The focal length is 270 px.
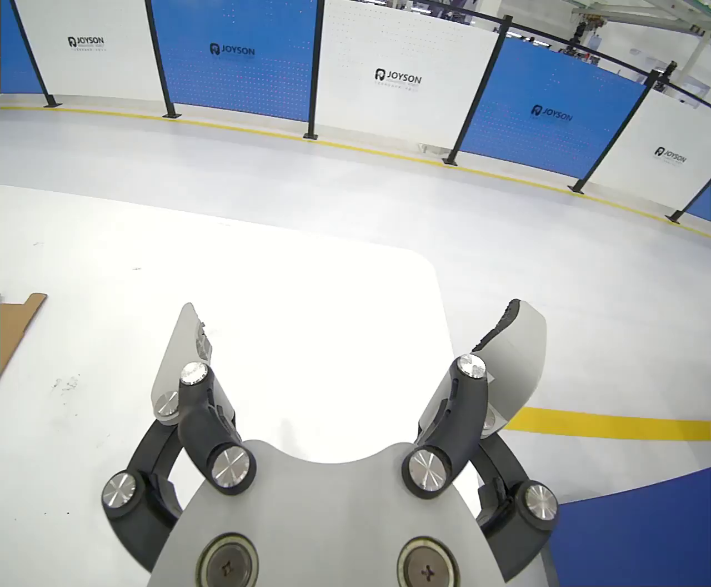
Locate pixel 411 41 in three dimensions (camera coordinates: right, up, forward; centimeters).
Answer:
(58.2, 192.9, 204.2)

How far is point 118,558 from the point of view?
17.4 centimetres

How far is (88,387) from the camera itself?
256 millimetres

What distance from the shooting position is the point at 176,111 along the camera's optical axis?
2.540 m

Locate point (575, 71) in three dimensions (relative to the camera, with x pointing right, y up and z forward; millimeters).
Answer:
(2060, 1832, 2082)

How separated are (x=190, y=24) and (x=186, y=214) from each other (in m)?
2.626

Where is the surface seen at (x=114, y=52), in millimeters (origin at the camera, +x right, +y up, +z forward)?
(-1915, 1967, 2119)

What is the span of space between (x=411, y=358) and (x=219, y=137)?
2792 mm

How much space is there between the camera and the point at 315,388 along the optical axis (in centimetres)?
28.1

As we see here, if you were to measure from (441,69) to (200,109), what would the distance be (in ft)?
7.308

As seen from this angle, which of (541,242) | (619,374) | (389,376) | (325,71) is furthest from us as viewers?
(325,71)

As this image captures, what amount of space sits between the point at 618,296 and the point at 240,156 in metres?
2.912

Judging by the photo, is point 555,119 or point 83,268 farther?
point 555,119

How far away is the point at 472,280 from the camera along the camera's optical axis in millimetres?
1512

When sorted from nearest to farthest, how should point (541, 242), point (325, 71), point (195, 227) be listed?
point (195, 227) → point (541, 242) → point (325, 71)

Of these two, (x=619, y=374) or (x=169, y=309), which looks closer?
(x=169, y=309)

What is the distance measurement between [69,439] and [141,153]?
2516mm

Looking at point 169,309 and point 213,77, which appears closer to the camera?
point 169,309

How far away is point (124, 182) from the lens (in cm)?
174.9

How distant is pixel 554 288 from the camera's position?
1549mm

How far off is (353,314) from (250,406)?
159mm

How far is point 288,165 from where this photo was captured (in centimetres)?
219.3

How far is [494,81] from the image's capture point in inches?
87.71
